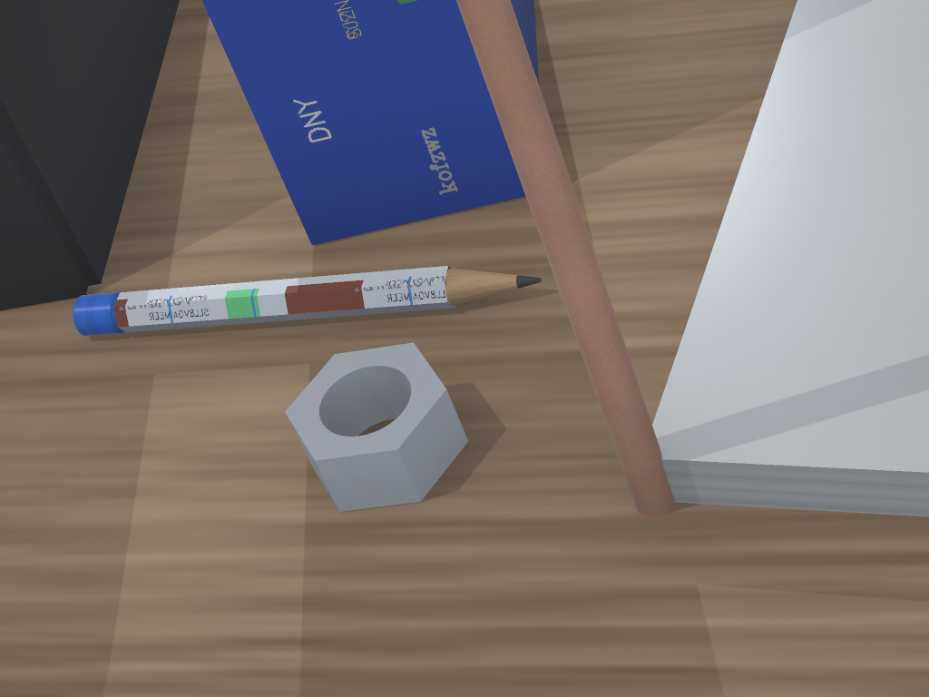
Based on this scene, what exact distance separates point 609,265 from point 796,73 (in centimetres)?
6.4

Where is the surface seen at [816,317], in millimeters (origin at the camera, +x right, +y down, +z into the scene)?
(74, -7, 464)

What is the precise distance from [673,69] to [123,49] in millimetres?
152

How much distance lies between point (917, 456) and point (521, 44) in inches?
4.66

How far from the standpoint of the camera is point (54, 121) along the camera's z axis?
552mm

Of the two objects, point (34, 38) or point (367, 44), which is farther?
point (34, 38)

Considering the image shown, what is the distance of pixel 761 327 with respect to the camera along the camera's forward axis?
0.466 metres

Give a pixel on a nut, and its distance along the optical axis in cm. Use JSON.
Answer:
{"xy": [368, 402], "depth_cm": 49.5}

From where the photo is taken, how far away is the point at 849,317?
0.461 m

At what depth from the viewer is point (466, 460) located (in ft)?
1.583

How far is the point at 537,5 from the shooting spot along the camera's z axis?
0.597m

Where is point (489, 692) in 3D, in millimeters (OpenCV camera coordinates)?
(5, 67, 435)

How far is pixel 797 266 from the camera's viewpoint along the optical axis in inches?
18.76

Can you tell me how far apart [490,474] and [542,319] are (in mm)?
47

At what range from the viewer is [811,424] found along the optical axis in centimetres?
44.3

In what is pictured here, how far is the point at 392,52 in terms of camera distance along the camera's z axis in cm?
51.0

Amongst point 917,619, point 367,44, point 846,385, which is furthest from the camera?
point 367,44
